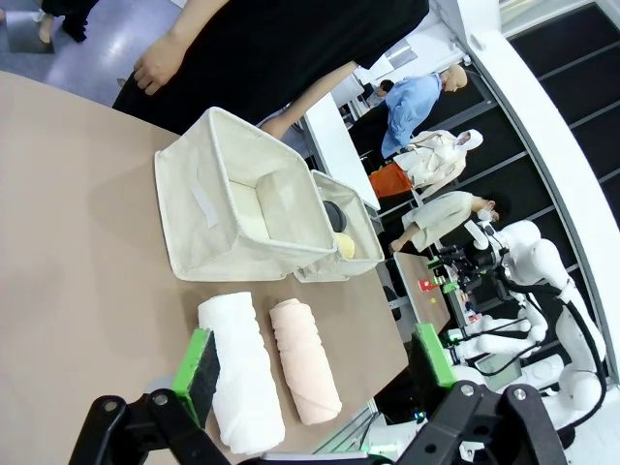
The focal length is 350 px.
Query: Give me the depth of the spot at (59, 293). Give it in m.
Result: 0.30 m
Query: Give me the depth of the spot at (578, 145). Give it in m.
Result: 2.88 m
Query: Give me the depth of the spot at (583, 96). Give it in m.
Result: 2.82 m
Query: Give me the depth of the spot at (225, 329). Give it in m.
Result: 0.42 m
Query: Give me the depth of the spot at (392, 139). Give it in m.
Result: 2.24 m
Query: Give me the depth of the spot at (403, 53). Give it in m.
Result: 3.33 m
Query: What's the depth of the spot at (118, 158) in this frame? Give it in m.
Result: 0.45 m
